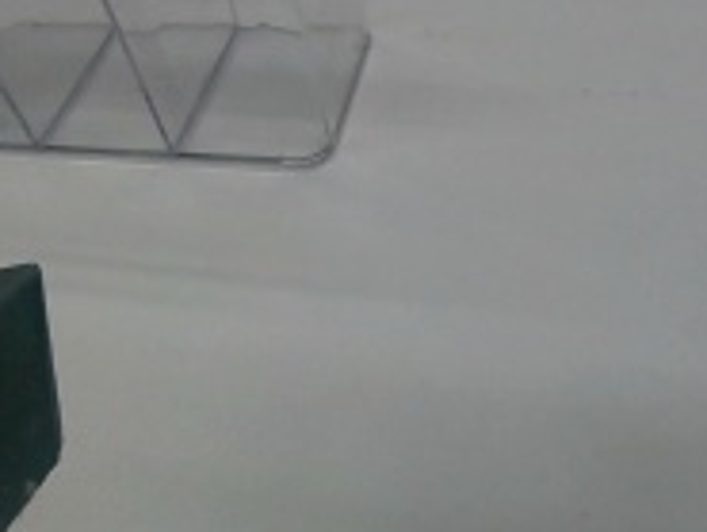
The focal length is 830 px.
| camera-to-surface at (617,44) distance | 23.0 cm. |
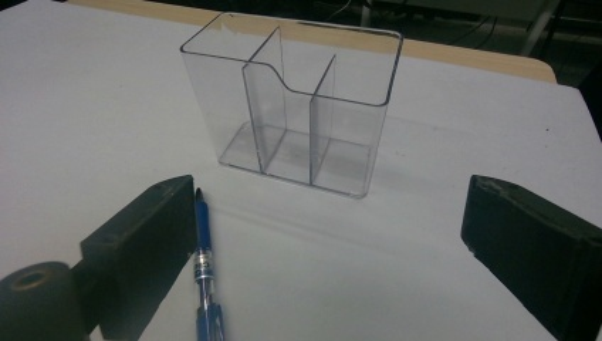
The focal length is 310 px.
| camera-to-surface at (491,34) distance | 177.3 cm. |
